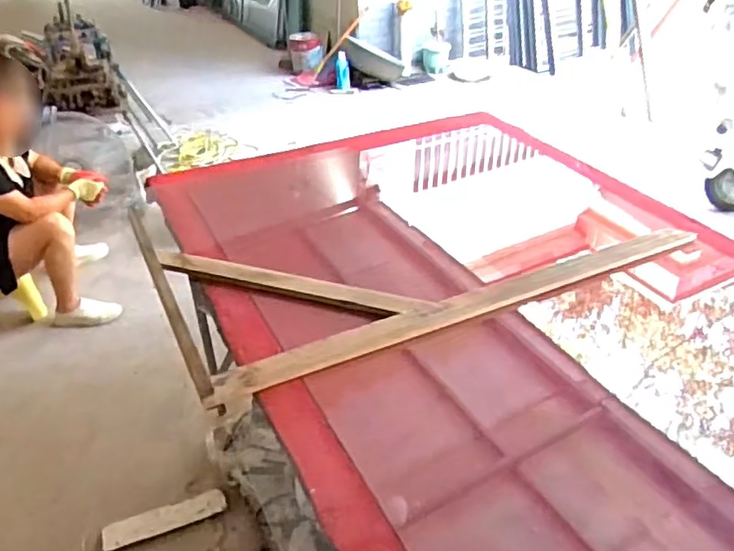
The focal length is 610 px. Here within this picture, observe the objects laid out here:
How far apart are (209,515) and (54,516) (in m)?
0.424

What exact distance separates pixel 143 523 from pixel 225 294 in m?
0.843

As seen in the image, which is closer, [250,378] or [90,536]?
[250,378]

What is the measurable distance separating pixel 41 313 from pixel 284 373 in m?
1.775

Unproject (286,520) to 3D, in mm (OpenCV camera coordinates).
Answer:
(-198, 599, 1501)

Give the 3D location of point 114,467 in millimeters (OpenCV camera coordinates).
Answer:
(-743, 566, 1802)

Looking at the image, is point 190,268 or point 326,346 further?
point 190,268

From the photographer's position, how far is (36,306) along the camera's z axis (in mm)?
2418

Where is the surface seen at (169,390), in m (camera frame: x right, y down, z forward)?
(-0.748, 0.436, 2.319)

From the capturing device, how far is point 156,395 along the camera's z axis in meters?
2.295

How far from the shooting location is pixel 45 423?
1855mm

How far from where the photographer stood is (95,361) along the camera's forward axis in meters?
2.390

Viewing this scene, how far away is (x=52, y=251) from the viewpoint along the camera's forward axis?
233.0 cm

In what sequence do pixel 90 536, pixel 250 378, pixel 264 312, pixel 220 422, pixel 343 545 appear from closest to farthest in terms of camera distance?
pixel 343 545, pixel 250 378, pixel 264 312, pixel 90 536, pixel 220 422

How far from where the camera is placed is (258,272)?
1328 mm

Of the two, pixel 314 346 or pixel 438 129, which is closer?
pixel 314 346

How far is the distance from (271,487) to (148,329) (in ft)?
3.939

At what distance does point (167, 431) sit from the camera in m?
1.988

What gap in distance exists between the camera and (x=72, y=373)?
2333mm

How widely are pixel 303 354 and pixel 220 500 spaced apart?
0.897 m

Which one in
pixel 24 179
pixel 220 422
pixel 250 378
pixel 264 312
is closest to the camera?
pixel 250 378

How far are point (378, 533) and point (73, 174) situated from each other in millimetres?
2219

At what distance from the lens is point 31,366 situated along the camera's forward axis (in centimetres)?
230.6
